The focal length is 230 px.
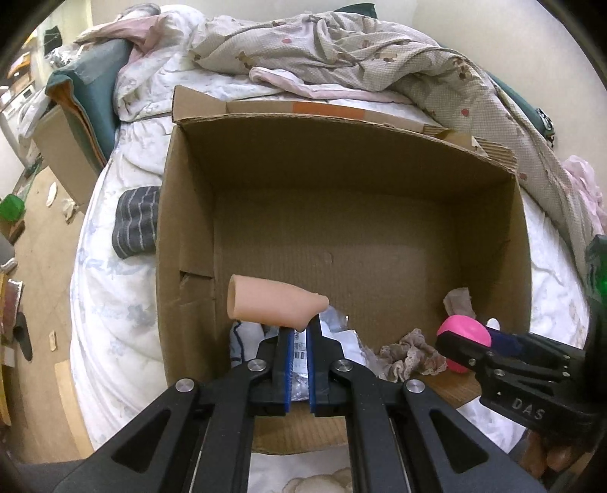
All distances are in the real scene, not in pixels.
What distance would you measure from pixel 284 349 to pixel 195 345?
0.08 metres

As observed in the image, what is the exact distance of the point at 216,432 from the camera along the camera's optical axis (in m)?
0.05

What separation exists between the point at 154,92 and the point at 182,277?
24.28 inches

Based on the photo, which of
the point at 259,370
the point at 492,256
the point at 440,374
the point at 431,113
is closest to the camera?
the point at 259,370

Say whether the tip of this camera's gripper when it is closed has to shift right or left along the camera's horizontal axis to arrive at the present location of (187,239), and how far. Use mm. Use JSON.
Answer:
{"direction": "left", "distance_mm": 70}

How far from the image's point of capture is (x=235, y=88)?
41.8 cm

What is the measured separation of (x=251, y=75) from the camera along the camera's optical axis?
435 mm

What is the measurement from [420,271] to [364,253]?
7.0 cm

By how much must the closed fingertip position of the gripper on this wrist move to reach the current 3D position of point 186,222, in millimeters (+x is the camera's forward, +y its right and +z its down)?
(1, -70, -57)

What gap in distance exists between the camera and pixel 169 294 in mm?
104

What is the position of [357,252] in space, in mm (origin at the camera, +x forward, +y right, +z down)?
(217, 54, -5)

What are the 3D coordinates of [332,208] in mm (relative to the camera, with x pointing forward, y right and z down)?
(219, 30, -47)

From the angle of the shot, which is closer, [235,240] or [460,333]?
[460,333]

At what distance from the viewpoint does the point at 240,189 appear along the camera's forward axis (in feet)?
0.67

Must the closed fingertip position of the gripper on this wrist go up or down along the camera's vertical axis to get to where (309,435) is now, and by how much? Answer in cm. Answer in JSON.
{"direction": "down", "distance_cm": 7.0}

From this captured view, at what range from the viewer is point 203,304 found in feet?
0.53

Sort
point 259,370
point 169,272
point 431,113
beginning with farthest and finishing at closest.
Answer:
point 431,113 > point 169,272 > point 259,370

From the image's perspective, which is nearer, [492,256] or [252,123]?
[252,123]

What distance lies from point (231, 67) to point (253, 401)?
72.8cm

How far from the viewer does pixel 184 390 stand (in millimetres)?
62

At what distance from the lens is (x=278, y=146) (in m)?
0.14

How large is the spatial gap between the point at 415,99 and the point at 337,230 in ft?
1.96

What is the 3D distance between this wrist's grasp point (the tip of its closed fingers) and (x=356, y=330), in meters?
0.10

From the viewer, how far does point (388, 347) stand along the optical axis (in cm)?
20.3

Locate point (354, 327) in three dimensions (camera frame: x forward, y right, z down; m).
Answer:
(0.206, 0.050, 0.064)

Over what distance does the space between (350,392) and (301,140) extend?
0.449ft

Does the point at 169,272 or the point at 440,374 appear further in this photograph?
the point at 440,374
